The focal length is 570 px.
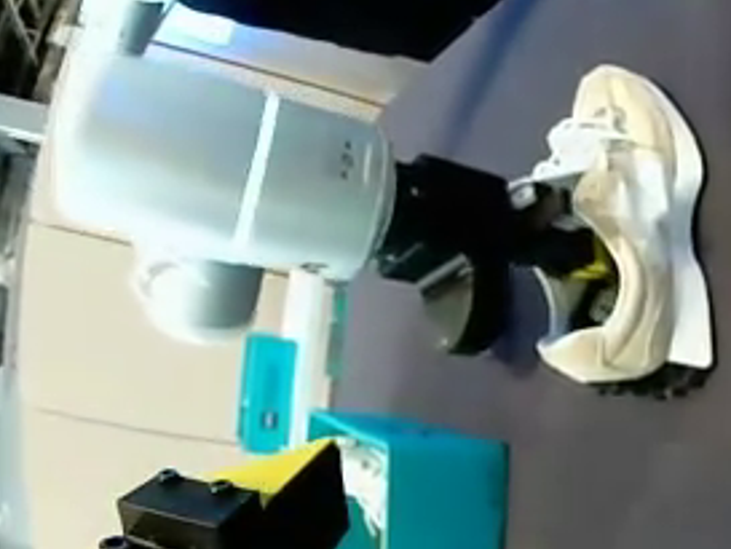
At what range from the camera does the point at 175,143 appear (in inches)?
10.66

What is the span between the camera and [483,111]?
770 millimetres

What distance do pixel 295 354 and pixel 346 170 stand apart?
170.2cm

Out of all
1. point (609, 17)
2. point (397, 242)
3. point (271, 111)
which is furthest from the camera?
point (609, 17)

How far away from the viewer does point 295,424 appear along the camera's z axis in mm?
1876

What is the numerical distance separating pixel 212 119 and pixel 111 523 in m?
2.67

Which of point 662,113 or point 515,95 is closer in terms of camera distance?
point 662,113

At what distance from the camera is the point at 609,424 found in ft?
1.46

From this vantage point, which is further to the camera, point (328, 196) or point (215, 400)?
point (215, 400)

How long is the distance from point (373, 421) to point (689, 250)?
1.693 feet

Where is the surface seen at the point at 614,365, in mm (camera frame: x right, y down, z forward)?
(161, 62, 344)

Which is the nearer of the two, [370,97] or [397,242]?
[397,242]

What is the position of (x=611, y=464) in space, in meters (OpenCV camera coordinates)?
(0.201, 0.168, 0.433)

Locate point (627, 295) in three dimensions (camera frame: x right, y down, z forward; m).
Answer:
(0.170, 0.016, 0.342)

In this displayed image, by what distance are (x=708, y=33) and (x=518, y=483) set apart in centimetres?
48.5

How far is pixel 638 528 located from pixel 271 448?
1.61 m

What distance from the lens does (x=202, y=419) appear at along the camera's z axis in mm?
2445

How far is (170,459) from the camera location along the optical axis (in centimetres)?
241.5

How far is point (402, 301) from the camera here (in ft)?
3.08

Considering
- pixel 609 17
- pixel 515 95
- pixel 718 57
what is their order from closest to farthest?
1. pixel 718 57
2. pixel 609 17
3. pixel 515 95

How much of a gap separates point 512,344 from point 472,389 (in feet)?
0.32

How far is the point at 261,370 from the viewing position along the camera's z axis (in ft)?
6.31

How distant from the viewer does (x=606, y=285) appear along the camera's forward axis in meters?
0.40
